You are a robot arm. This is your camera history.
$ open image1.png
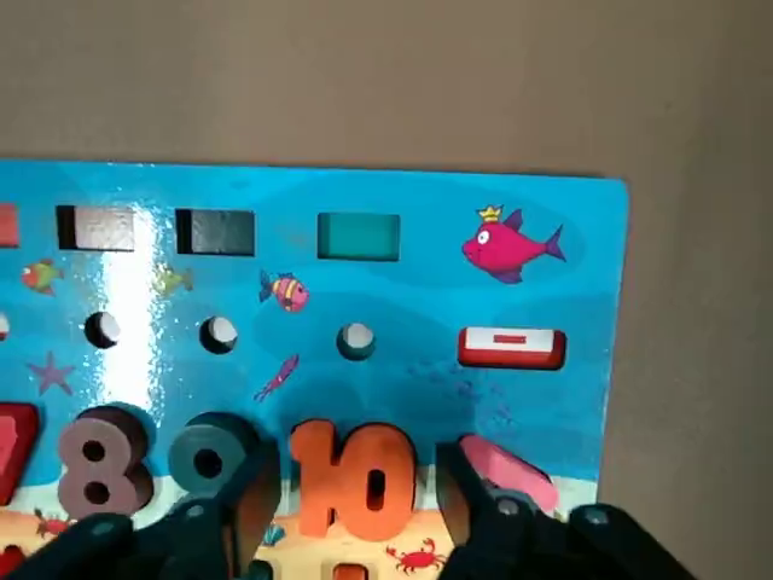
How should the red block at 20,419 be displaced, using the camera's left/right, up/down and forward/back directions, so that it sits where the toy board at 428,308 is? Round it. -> Right: 13 centimetres / up: 4 centimetres / back: 1 centimetre.
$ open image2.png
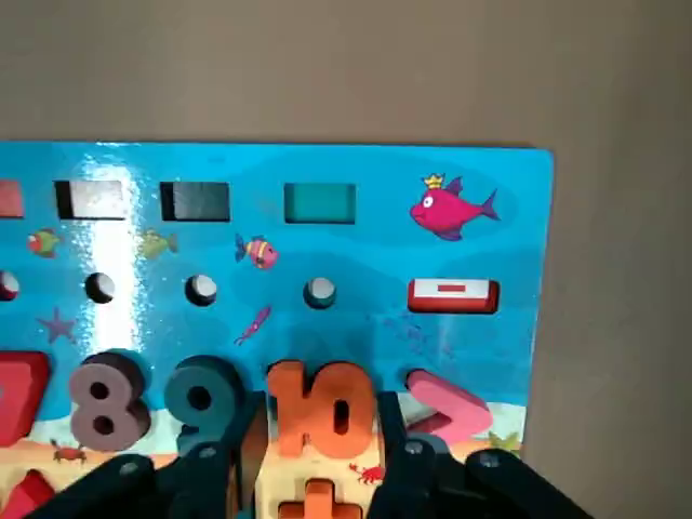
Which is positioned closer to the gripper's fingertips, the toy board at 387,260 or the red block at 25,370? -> The toy board.
